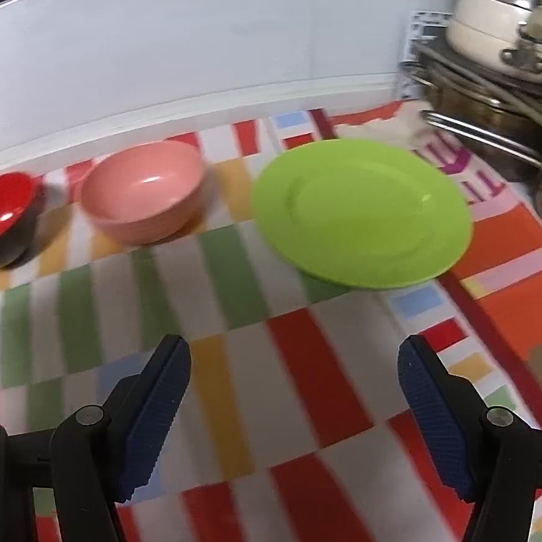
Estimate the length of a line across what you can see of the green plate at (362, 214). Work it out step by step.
True size ≈ 21.5 cm
Opposite edges: (252, 204), (471, 223)
Size in the image = √((471 − 252)² + (223 − 204)²) = 220 px
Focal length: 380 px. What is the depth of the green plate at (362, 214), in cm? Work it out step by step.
Depth = focal length × true size / size in the image = 380 × 21.5 / 220 = 37.1 cm
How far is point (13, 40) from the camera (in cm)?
30.2
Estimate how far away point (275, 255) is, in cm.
33.8
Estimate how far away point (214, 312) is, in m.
0.294
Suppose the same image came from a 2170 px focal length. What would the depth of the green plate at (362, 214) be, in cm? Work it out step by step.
Depth = focal length × true size / size in the image = 2170 × 21.5 / 220 = 212.1 cm
